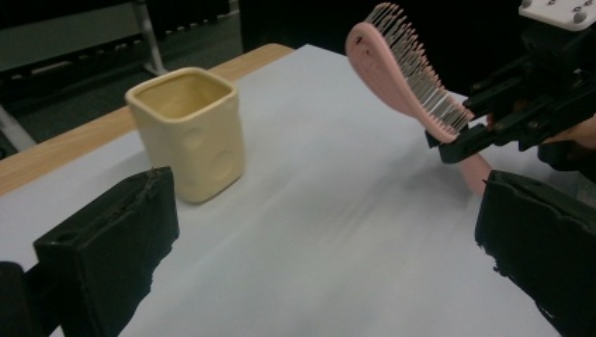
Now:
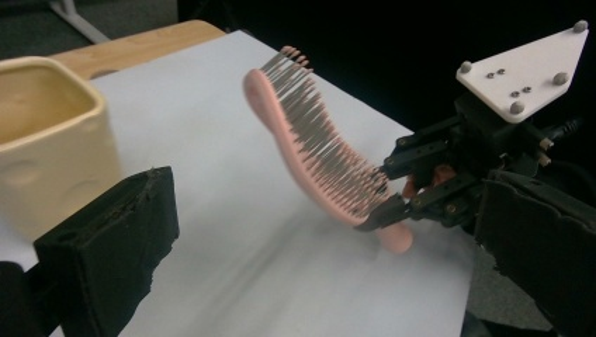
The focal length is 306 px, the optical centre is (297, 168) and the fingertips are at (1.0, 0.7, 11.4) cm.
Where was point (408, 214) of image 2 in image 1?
[491, 140]
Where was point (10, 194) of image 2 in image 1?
[185, 156]
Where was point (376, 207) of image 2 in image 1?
[463, 128]
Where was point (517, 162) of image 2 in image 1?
[595, 74]
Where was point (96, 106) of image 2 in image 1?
[231, 90]
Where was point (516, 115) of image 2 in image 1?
[580, 23]
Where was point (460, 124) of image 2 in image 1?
[531, 58]
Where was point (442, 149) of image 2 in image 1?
[516, 83]
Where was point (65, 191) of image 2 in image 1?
[213, 158]
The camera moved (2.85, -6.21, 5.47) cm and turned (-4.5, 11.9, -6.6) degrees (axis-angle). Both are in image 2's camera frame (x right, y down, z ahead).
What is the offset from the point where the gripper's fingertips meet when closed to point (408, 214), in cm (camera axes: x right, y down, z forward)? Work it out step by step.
Match in image 1: (491, 140)
Lens distortion: small
Without the rotation = (491, 140) rotated by (4.5, -11.9, 6.6) degrees = (415, 137)
Shift in y = 137 - 214 = -77 px
Pixels from centre = 137 - 168 = -31 px
Depth = (focal length * move down - pixels from centre * move ahead) / shift = (306 * (-6.21) - (-31) * 5.47) / (-77) = (-1900.26 - (-169.57)) / (-77) = -1730.69 / (-77) = 22.5 cm
Right of the camera = (x - centre x) * depth / focal length = (408 - 297) * 22.5 / 306 = 8.2 cm
Down from the camera = (y - centre y) * depth / focal length = (214 - 168) * 22.5 / 306 = 3.4 cm
From the fingertips = (right, down, depth) - fingertips = (8.2, 3.4, 22.5) - (1.0, 0.7, 11.4) = (7.2, 2.7, 11.1) cm
Between the fingers? no
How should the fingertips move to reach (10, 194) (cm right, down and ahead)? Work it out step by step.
Match in image 1: (185, 156)
Lens distortion: small
Without the rotation = (185, 156) rotated by (4.5, -11.9, 6.6) degrees = (108, 111)
Shift in x = 108 - 10 = 98 px
Pixels from centre = 108 - 297 = -189 px
Depth = (focal length * move right - pixels from centre * move ahead) / shift = (306 * 2.85 - (-189) * 5.47) / 98 = (872.1 - (-1033.83)) / 98 = 1905.93 / 98 = 19.4 cm
Right of the camera ~ -18.4 cm
Down from the camera ~ 1.6 cm
From the fingertips = (right, down, depth) - fingertips = (-18.4, 1.6, 19.4) - (1.0, 0.7, 11.4) = (-19.4, 0.9, 8.0) cm
Between the fingers? no
